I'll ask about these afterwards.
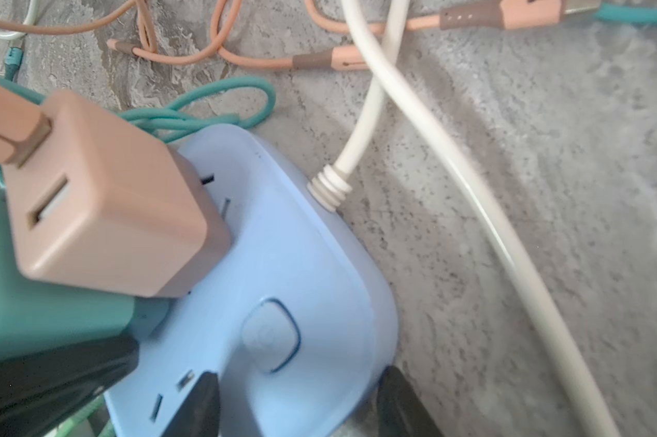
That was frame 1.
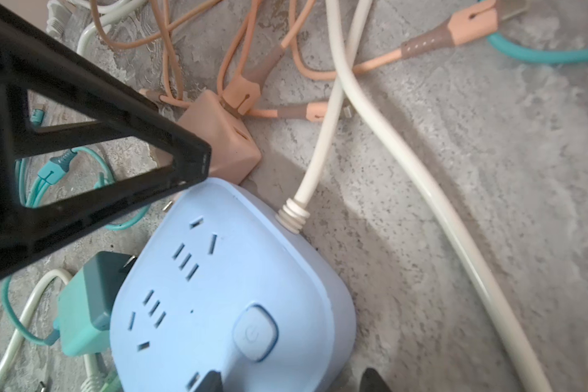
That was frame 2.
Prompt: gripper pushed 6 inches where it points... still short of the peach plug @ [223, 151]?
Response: no

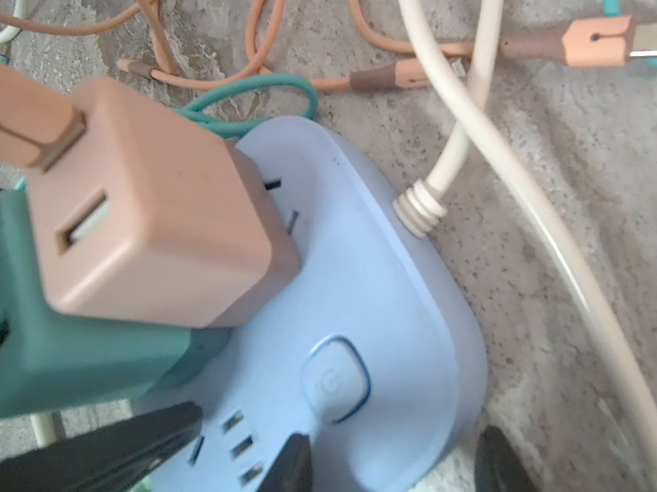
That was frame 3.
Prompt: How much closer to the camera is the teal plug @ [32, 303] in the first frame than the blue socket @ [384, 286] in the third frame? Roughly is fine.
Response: 1 inch

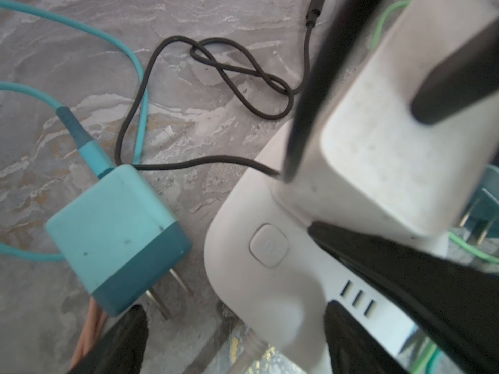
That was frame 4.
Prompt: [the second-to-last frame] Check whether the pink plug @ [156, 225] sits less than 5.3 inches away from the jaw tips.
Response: yes

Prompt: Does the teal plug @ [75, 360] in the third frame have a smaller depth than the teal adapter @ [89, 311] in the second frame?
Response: yes

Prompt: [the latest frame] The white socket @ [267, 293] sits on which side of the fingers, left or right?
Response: right

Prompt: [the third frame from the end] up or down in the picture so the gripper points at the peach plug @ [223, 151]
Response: up

